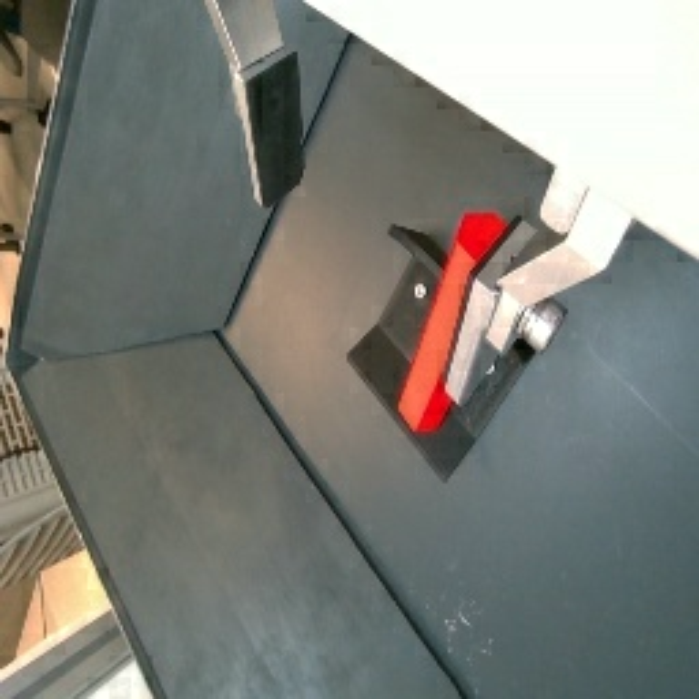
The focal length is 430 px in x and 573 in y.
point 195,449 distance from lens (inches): 18.4
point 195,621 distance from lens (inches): 16.0
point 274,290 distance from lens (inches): 18.7
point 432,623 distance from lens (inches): 15.9
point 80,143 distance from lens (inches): 16.5
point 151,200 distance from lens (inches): 17.5
